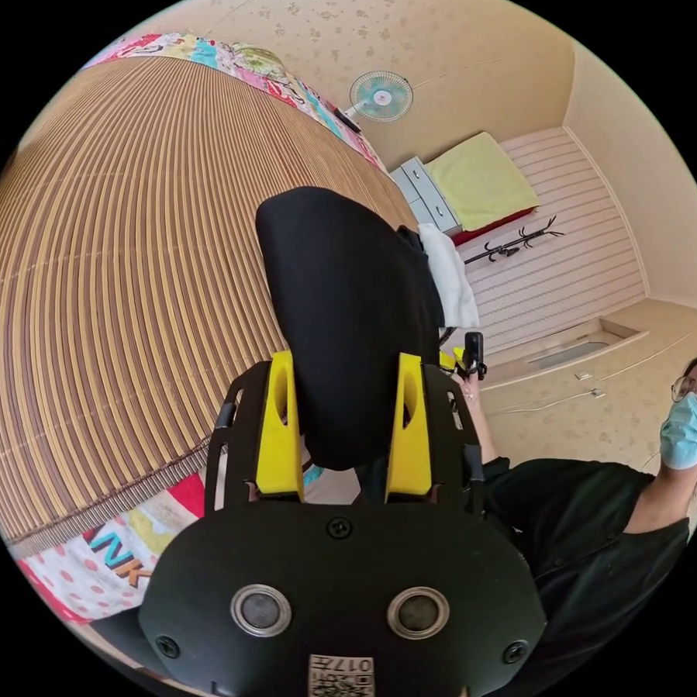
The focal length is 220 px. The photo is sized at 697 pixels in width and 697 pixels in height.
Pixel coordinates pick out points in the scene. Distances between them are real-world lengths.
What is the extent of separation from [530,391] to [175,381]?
2.01m

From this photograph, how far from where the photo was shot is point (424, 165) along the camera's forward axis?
1.97m

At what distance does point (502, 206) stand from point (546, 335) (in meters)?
1.72

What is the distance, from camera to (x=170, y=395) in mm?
121

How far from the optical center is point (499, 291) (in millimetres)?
2427

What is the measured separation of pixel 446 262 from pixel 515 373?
1.97m

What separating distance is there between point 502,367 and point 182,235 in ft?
10.09

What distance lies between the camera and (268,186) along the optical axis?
0.28 metres

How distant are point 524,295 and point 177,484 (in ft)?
10.89

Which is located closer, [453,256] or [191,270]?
[191,270]

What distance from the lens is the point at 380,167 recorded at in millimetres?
1140

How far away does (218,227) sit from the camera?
0.19 meters

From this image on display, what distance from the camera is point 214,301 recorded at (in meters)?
0.17

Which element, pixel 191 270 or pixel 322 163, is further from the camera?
pixel 322 163

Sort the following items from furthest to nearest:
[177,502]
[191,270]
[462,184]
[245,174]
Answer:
[462,184]
[245,174]
[191,270]
[177,502]

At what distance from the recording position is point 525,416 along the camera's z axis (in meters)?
1.14

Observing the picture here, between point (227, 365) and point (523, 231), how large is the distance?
3.20m

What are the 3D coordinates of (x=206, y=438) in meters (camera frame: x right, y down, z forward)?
(-0.104, 0.065, 0.132)

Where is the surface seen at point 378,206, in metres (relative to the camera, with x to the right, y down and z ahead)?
(0.110, -0.525, 0.709)

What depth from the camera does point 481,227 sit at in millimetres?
1993

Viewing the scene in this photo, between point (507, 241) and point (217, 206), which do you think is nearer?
point (217, 206)

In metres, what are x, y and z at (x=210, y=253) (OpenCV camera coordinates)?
(-0.133, -0.093, 0.175)

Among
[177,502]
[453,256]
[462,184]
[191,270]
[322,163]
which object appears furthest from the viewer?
[462,184]
